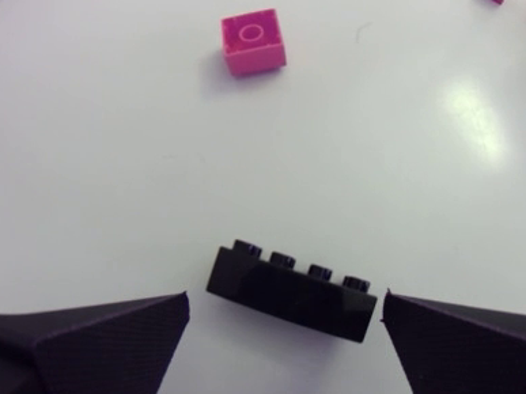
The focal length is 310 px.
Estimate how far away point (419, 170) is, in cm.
14.4
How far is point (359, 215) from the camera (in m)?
0.14
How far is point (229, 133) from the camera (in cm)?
15.7
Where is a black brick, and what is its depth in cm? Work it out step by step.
Pixel: (291, 291)
Edges: (213, 264), (372, 316)
Apparent size = sqrt((372 - 213)^2 + (316 - 264)^2) = 167 px
Physical size ≈ 6.3 cm
Depth = focal length * physical size / apparent size = 310 * 6.3 / 167 = 11.7 cm
